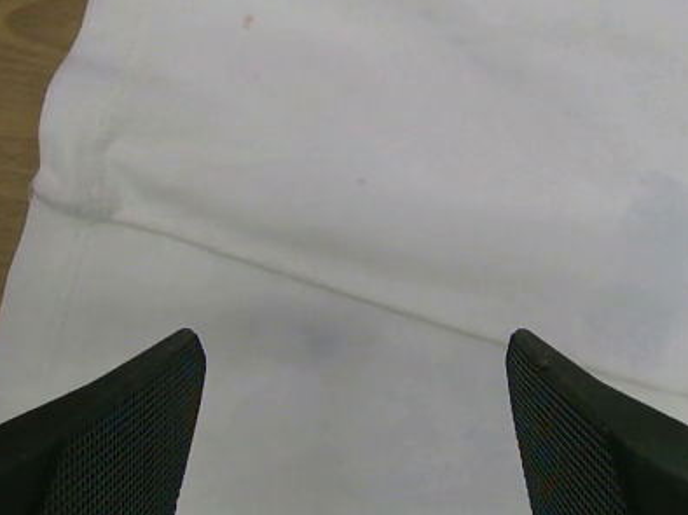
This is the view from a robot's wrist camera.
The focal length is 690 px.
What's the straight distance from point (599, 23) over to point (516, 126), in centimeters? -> 4.3 centimeters.
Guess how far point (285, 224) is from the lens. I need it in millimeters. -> 223 millimeters.
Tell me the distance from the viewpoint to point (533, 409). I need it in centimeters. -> 12.5 centimeters.
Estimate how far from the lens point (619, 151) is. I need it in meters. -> 0.220 meters.
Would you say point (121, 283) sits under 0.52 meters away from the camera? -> Yes.
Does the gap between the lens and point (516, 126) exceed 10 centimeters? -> Yes.
